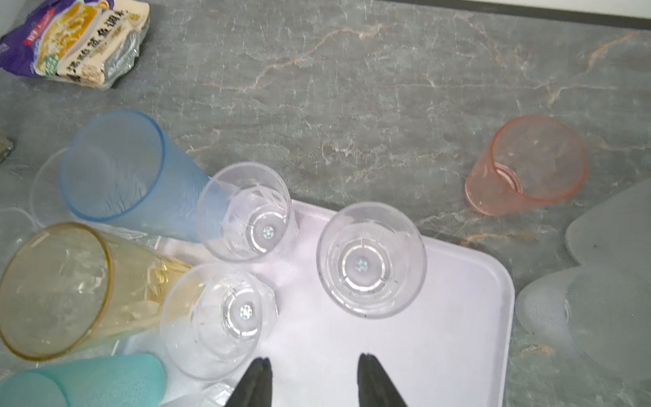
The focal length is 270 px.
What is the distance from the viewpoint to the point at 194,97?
0.378 metres

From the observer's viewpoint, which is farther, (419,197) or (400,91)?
(400,91)

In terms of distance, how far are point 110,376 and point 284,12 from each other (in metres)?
0.458

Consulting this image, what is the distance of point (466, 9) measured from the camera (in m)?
0.386

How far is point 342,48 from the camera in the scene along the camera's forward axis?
381 millimetres

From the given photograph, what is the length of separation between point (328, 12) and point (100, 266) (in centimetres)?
40.3

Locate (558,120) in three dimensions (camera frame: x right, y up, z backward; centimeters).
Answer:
(26.8, 8.8, -32.8)

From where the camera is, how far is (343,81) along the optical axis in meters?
0.366

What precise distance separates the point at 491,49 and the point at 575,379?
1.154 feet

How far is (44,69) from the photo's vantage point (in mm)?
391

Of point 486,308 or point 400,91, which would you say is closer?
point 486,308

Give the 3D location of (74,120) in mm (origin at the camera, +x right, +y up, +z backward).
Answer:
(-369, 113, -384)

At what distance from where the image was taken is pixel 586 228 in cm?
27.3

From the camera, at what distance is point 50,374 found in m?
0.178

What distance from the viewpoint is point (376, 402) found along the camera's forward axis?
0.070 m

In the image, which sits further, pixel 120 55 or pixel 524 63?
pixel 120 55

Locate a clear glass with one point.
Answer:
[370, 259]

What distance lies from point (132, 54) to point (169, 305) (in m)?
0.370

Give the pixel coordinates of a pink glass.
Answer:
(529, 163)
